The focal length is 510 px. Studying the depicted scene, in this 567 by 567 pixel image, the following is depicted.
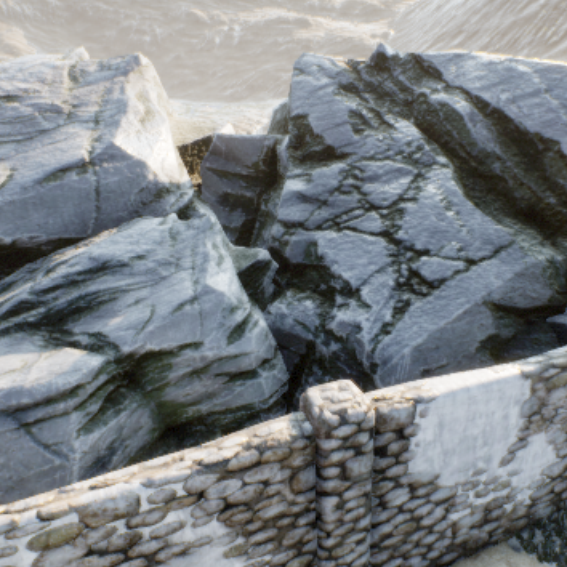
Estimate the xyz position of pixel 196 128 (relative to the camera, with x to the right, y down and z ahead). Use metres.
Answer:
(-3.24, -5.89, 19.21)

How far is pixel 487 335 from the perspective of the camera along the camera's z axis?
9368mm

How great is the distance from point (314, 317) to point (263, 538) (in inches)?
192

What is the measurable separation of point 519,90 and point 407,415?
9870 mm

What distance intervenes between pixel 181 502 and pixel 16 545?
148 cm

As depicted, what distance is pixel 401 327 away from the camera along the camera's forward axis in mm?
9256

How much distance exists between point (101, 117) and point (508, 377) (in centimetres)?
1343

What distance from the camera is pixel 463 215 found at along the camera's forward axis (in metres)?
10.5

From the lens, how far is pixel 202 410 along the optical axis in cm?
1003

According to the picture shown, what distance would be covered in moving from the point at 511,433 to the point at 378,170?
23.1ft

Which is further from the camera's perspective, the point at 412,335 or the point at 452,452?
the point at 412,335

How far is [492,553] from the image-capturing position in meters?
7.83

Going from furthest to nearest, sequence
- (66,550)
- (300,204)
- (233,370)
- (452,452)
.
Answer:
1. (300,204)
2. (233,370)
3. (452,452)
4. (66,550)

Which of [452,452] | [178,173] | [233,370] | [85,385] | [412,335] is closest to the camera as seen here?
[452,452]

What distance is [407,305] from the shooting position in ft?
31.4

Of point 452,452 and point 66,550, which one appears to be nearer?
point 66,550

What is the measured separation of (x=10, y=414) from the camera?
8.36 metres

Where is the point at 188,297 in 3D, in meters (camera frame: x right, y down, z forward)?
(-1.72, 0.21, 9.68)

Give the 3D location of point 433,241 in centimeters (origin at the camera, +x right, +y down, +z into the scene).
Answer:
(309, -90, 1023)

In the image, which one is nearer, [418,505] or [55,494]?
[55,494]

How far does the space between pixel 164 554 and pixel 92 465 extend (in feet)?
11.0

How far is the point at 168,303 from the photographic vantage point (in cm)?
969

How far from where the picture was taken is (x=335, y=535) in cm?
643
